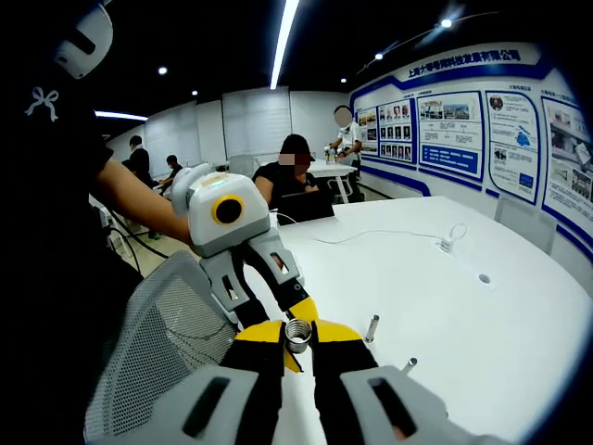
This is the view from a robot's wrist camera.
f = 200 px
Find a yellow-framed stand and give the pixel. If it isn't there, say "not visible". not visible
